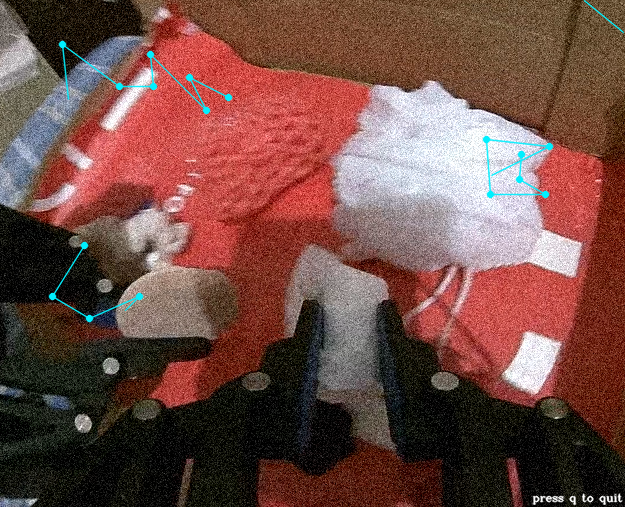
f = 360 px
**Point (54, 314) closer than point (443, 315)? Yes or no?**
No.

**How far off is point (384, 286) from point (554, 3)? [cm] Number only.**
14.7

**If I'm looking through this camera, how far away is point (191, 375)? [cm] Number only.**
18.0

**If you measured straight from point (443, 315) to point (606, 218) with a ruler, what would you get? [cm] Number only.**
10.9

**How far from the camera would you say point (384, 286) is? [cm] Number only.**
12.6

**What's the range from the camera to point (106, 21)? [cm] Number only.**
97.1

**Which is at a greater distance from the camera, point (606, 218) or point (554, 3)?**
point (606, 218)

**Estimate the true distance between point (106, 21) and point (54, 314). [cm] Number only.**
131.2

